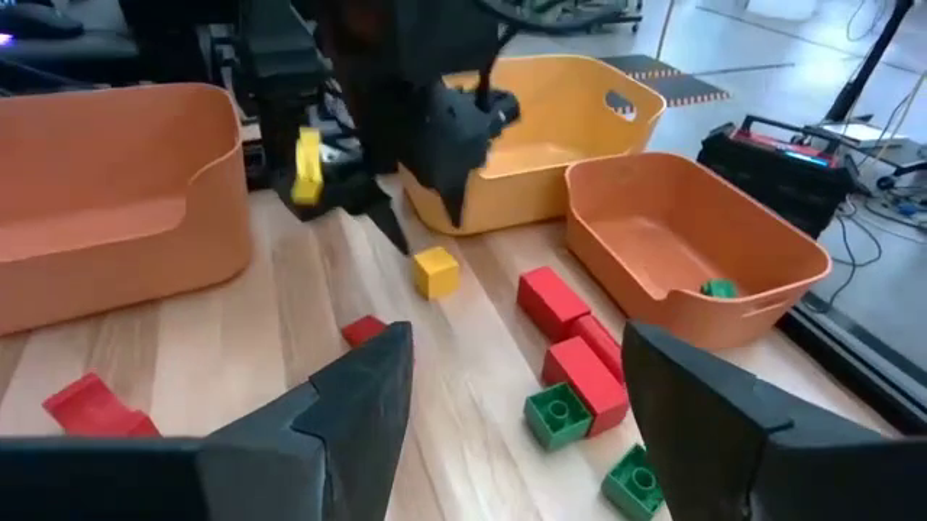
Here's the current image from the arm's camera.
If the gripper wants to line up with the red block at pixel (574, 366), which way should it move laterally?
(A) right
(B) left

A

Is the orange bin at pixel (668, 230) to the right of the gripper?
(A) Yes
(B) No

A

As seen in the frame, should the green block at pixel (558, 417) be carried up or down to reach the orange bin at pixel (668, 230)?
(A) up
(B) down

A

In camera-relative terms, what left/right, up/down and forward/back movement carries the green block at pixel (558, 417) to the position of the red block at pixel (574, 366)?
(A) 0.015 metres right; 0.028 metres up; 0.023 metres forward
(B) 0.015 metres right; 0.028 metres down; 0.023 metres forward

A

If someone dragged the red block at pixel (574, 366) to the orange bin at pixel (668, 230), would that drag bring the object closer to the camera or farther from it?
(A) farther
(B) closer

A

